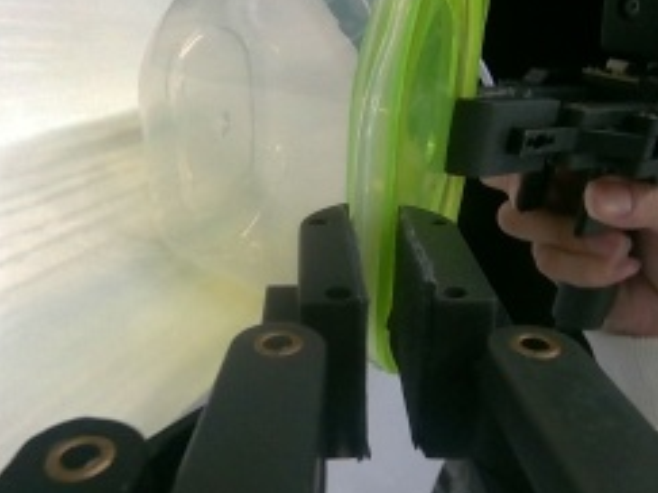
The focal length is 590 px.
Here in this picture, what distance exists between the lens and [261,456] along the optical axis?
0.057m

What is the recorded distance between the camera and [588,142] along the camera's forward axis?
19.2 cm

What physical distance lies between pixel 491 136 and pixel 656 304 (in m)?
0.178

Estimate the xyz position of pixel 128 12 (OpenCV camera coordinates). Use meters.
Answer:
(-0.137, -0.160, 0.408)

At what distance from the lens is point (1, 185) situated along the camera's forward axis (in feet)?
1.094

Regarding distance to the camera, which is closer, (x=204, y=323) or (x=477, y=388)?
(x=477, y=388)

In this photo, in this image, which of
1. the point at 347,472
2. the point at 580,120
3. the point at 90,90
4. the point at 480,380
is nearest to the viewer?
the point at 480,380

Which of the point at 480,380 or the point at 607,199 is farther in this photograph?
the point at 607,199

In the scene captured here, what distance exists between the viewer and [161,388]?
1.209ft

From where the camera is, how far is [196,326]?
0.409 metres

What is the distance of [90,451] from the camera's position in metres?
0.062

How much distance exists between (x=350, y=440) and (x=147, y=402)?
29.9 cm

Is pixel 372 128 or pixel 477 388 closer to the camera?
pixel 477 388

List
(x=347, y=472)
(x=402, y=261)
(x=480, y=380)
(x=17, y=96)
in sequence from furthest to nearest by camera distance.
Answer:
(x=347, y=472), (x=17, y=96), (x=402, y=261), (x=480, y=380)

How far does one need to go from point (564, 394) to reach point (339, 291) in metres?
0.035

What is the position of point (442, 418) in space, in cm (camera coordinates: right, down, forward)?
(1.7, 2.6, 8.8)

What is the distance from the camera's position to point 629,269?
0.265 metres

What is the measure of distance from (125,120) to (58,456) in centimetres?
38.5

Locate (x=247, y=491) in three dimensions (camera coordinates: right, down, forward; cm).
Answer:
(-0.7, 2.2, 5.3)

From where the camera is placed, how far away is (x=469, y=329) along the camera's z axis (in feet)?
0.275

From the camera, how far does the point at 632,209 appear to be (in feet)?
0.716

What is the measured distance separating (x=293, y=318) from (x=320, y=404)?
0.027 m

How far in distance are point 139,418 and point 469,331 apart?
0.310 m
